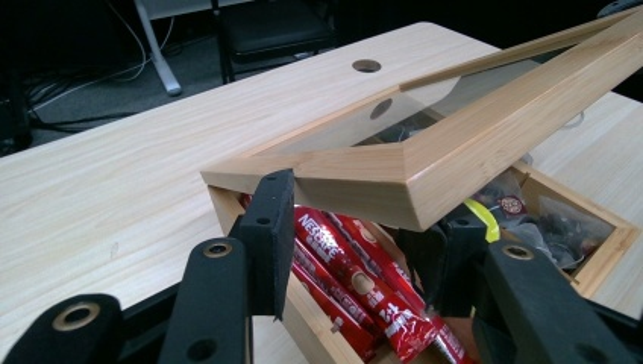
Which is nearer to us in this shot, the spot at pixel (269, 319) or the lid at (425, 175)?
Answer:
the lid at (425, 175)
The spot at pixel (469, 119) or the spot at pixel (238, 85): which one is farther away from the camera?
Answer:
the spot at pixel (238, 85)
Distance from the spot at pixel (14, 106) to the lid at (425, 175)?
Answer:
184.0 cm
Along the optical axis, what's the offset from the spot at pixel (93, 285) to the spot at pixel (305, 31)?
Answer:
89.5 cm
Which is more close to camera, the spot at pixel (14, 106) or the spot at pixel (640, 219)?
Answer:
the spot at pixel (640, 219)
